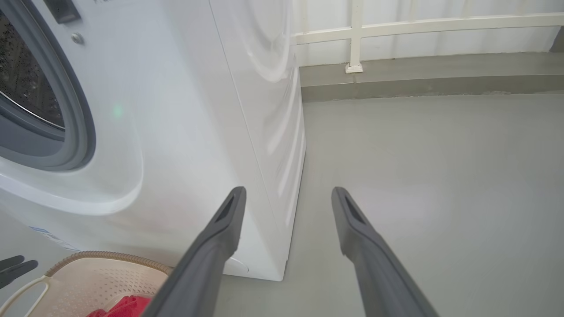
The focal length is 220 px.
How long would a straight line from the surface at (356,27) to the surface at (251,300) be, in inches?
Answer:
About 42.0 in.
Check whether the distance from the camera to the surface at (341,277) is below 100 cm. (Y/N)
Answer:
Y
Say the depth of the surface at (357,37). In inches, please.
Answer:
That's 36.2 in.
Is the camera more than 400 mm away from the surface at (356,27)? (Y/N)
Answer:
Y
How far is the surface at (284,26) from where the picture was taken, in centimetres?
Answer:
39.6 cm.
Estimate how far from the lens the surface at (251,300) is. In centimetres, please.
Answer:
I'd say 43.7 cm.
